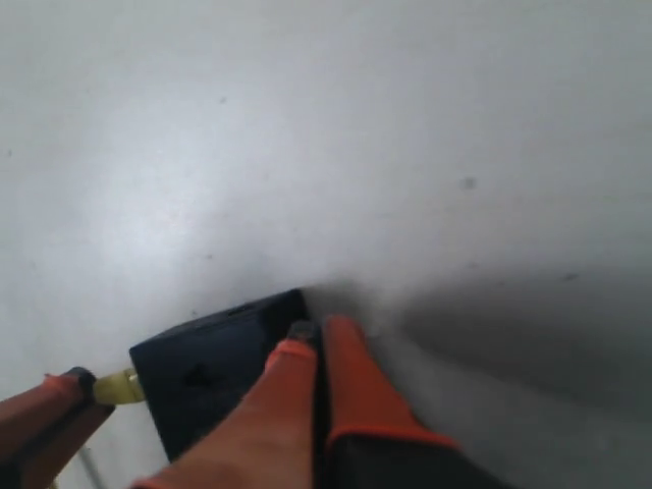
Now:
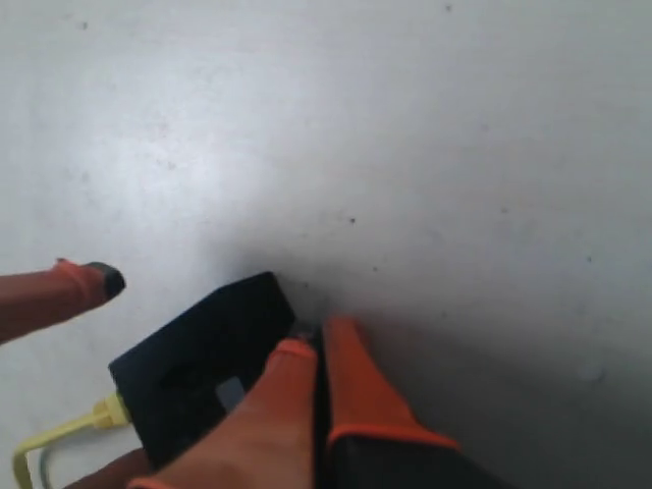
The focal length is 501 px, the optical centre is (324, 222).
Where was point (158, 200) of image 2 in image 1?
[85, 275]
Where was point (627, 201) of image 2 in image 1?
[350, 208]
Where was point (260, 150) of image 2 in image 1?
[140, 222]
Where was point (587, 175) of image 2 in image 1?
[325, 196]
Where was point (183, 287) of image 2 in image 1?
[116, 338]
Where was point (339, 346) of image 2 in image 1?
on the gripper
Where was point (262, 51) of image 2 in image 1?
[124, 151]
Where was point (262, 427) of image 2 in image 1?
on the gripper
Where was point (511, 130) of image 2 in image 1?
[278, 175]
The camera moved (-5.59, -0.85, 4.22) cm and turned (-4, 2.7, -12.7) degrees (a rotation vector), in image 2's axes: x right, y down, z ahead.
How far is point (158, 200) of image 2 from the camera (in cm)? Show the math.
Match in image 1: (85, 275)
Lens distortion: small
With the camera's turn undone = (85, 275) rotated by (4, -2.7, 12.7) degrees = (54, 183)
Parallax in x = 54 − 158 = -104 px
Pixels from centre = 54 − 324 = -270 px
Depth = (focal length × move right − pixels from centre × move ahead) ÷ parallax = (501 × (-5.59) − (-270) × 4.22) ÷ (-104) = (-2800.59 − (-1139.4)) ÷ (-104) = -1661.19 ÷ (-104) = 16.0 cm
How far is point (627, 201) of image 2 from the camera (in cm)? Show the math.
Match in image 1: (350, 208)
Lens distortion: small
With the camera's turn undone = (350, 208) rotated by (4, -2.7, 12.7) degrees = (333, 177)
Parallax in x = 333 − 627 = -294 px
Pixels from centre = 333 − 324 = 9 px
Depth = (focal length × move right − pixels from centre × move ahead) ÷ parallax = (501 × (-5.59) − 9 × 4.22) ÷ (-294) = (-2800.59 − 37.98) ÷ (-294) = -2838.57 ÷ (-294) = 9.7 cm
